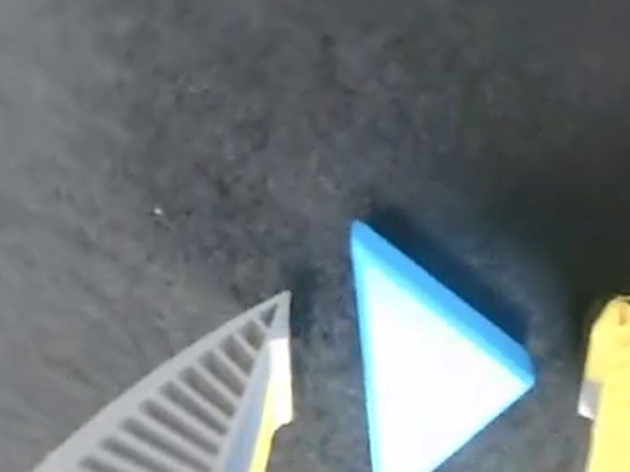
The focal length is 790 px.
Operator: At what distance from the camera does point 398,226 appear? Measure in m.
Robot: roughly 0.110 m
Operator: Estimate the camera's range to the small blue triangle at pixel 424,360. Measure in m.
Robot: roughly 0.114 m
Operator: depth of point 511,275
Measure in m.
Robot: roughly 0.112 m
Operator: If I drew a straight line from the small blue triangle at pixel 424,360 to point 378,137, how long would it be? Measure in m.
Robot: roughly 0.033 m
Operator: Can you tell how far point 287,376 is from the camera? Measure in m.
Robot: roughly 0.118 m
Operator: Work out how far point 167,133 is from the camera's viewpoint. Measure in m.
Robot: roughly 0.106 m
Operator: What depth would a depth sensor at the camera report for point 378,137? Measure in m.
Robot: roughly 0.103 m
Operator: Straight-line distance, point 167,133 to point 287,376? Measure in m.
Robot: roughly 0.039 m
